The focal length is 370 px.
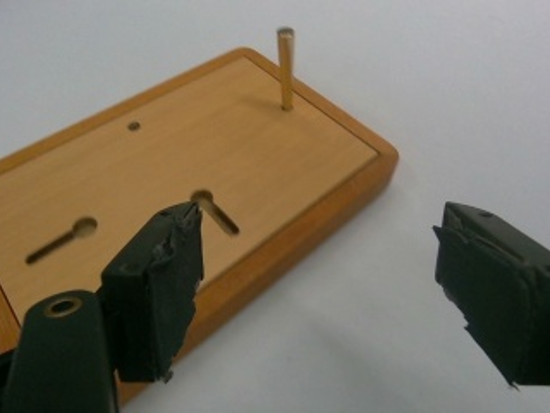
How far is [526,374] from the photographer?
0.07 metres

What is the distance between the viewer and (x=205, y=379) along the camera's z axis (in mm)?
140

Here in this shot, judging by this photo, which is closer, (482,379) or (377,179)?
(482,379)

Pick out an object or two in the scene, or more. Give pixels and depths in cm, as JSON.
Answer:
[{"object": "thin wooden peg", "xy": [286, 67], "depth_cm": 19.5}]

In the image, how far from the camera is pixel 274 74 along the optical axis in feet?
0.71

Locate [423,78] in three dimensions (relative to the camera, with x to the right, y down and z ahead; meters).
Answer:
(0.098, -0.085, 0.242)

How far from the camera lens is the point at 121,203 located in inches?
6.58

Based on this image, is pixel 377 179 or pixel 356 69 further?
pixel 356 69

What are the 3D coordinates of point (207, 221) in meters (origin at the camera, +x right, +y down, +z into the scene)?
(-0.029, 0.006, 0.161)

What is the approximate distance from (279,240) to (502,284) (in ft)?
0.32

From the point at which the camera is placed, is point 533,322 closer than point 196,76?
Yes

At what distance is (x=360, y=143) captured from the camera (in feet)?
0.61

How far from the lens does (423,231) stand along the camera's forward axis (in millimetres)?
176

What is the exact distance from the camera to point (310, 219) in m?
0.16

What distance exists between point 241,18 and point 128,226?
198mm

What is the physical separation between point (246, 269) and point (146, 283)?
8.3 centimetres

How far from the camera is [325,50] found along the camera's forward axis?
0.26 metres

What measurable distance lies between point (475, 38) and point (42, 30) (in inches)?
12.49
